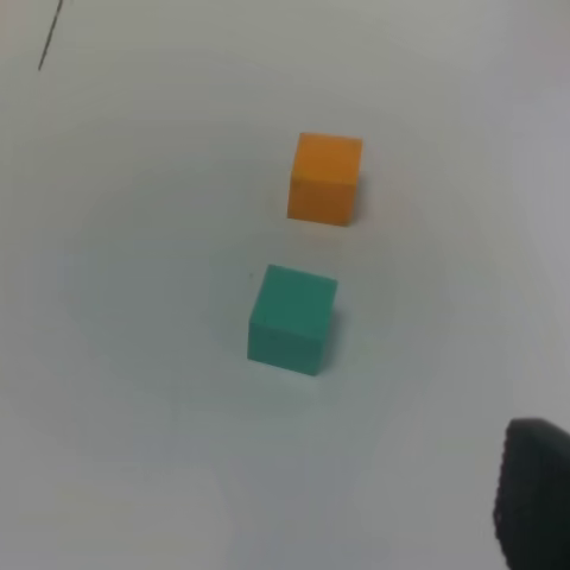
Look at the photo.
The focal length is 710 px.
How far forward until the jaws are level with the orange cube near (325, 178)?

33.2 cm from the fingertips.

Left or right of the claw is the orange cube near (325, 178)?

Pretty sure it's right.

